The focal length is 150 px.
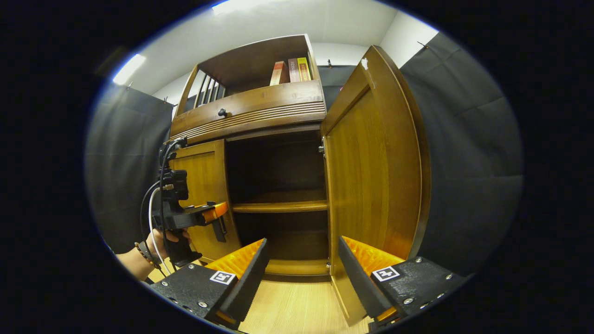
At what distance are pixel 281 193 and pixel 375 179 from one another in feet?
1.812

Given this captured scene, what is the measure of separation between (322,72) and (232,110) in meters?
0.926

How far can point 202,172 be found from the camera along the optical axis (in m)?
0.412

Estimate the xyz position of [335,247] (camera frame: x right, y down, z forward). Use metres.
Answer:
(0.098, 0.230, 0.334)

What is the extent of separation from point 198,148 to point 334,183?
437 millimetres

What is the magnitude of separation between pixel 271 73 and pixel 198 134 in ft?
2.224

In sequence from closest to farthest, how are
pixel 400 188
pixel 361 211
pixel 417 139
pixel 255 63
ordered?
pixel 417 139, pixel 400 188, pixel 361 211, pixel 255 63

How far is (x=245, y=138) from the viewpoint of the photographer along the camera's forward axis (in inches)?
16.35

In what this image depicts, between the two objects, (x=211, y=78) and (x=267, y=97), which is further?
(x=211, y=78)

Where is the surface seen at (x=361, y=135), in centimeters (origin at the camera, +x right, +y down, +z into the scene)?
(6.9, -4.4, 14.7)

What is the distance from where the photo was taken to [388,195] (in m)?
0.104

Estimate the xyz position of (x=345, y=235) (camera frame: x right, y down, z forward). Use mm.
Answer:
(85, 135, 237)

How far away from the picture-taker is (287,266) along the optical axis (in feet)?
1.602

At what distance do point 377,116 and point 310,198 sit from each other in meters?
0.443

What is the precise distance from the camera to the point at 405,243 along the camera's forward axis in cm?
7.4

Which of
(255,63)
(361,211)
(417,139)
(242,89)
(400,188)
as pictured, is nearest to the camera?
(417,139)

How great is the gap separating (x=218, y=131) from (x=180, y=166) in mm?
219

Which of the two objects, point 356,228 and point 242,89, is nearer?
point 356,228

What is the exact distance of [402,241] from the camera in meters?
0.078

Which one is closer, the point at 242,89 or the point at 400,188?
the point at 400,188

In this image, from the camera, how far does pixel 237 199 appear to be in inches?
19.14

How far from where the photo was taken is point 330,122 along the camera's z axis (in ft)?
0.861

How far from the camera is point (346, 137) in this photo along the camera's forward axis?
0.651 feet
